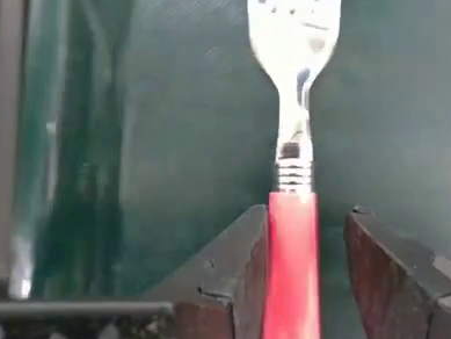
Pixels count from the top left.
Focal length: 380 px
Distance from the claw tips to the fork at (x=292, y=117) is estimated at 3.1cm.
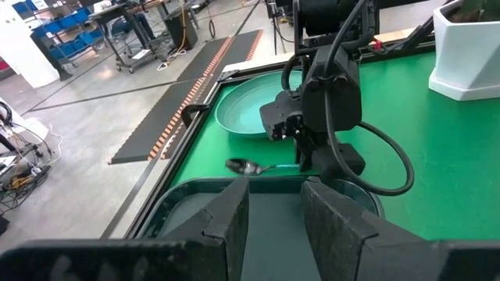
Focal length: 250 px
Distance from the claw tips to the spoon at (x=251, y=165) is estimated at 35.5cm.
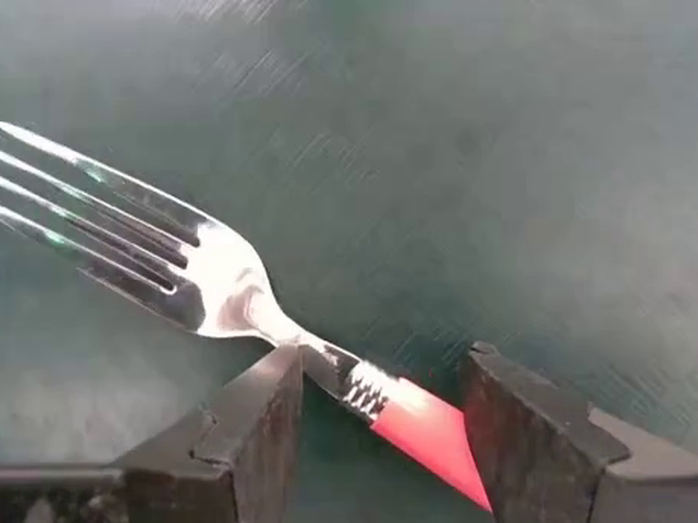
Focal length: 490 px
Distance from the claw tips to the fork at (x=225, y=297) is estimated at 4.1cm.
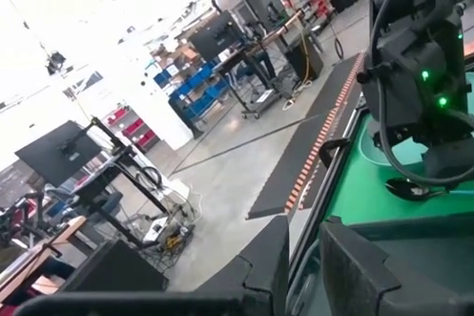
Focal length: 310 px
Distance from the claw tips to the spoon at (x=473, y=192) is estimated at 39.2cm.
